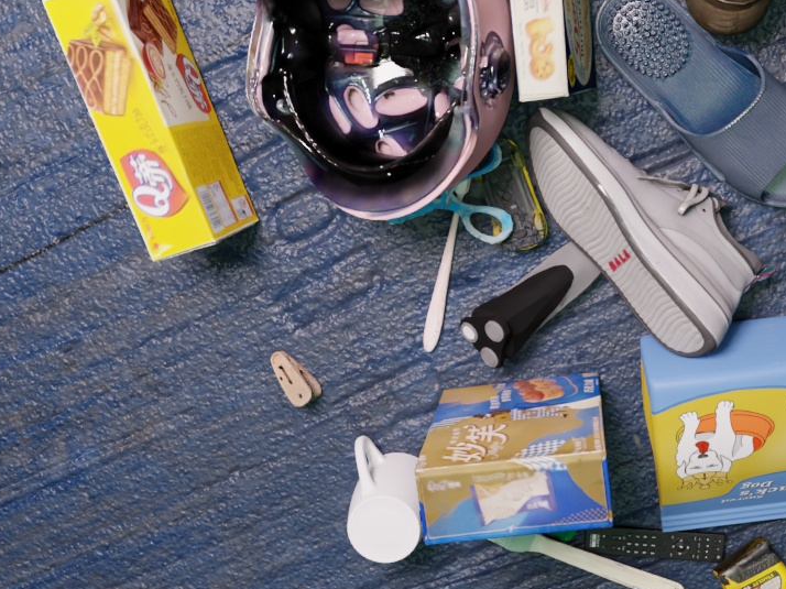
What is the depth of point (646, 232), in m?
0.851
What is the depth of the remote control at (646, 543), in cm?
101.3
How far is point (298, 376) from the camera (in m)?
0.967
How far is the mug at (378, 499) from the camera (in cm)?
96.6
